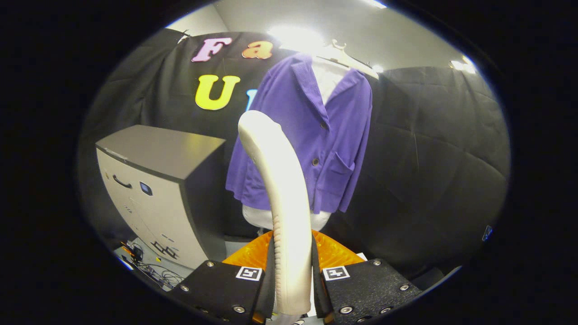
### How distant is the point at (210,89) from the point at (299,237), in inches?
35.0 in

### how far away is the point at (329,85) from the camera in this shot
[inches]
14.6 in

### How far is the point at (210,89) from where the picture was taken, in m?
0.614 m

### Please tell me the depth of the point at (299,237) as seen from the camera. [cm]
9.3 cm

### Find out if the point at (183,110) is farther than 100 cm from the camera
no

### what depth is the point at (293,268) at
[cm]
7.5 cm

